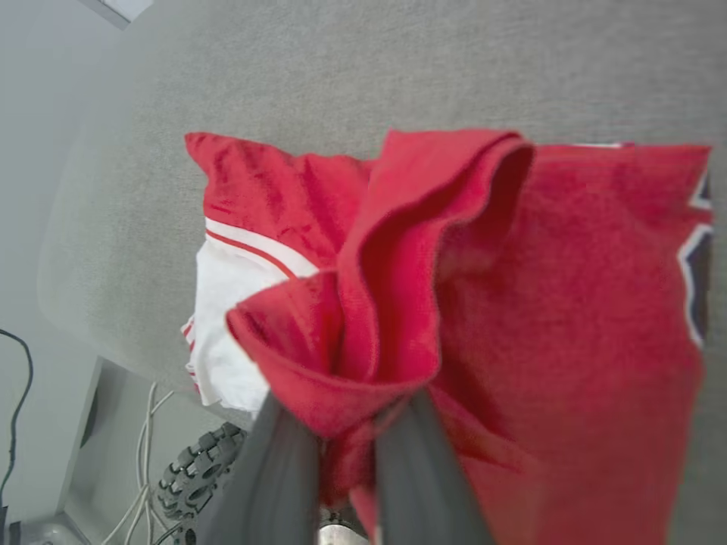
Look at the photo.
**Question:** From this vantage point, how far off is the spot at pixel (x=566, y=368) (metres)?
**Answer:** The depth is 0.139 metres.

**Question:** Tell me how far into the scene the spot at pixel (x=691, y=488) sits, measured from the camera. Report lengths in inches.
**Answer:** That's 5.1 inches.

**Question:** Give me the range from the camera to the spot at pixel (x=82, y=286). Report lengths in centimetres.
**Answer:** The spot at pixel (x=82, y=286) sits about 38.7 centimetres away.

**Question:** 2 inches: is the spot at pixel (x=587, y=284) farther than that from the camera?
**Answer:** yes

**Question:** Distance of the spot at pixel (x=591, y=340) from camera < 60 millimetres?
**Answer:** no

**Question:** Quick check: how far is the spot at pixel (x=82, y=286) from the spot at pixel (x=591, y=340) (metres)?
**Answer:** Estimated: 0.468 metres.

